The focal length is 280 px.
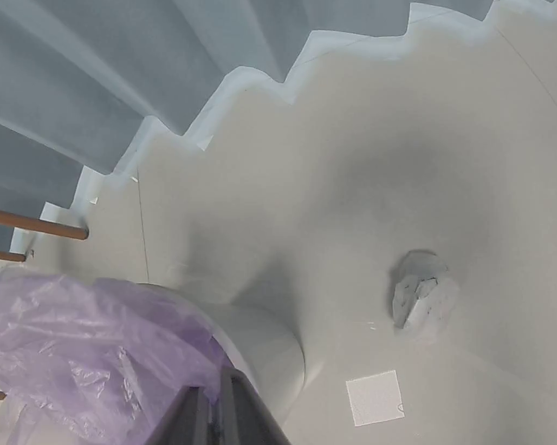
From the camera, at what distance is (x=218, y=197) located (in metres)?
0.48

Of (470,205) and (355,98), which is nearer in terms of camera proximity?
(470,205)

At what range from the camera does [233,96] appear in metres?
0.52

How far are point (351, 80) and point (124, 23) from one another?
36.4cm

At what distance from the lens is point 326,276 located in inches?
15.99

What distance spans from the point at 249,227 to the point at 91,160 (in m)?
0.36

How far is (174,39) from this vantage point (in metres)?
0.38

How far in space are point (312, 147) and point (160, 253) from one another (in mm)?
332

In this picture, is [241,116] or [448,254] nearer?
[448,254]

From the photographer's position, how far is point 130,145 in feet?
1.77

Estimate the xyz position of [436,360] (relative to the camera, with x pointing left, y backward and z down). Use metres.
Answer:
(-0.219, -0.338, 0.179)

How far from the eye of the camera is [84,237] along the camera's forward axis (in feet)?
1.84

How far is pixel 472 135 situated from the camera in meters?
0.38

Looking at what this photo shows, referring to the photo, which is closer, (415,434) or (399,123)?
(415,434)

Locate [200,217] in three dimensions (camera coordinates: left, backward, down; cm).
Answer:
(13.6, -48.3, -0.9)

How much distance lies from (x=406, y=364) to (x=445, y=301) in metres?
0.10

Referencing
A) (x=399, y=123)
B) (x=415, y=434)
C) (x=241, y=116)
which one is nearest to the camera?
(x=415, y=434)

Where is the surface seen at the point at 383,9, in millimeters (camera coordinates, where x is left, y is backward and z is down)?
(-175, -375, -326)

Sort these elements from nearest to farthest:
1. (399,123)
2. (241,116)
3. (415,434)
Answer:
(415,434) → (399,123) → (241,116)

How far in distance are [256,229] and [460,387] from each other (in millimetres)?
376

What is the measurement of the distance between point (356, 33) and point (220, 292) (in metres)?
0.50

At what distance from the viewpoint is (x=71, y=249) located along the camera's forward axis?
57.2 centimetres

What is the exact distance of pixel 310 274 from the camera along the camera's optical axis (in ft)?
1.35
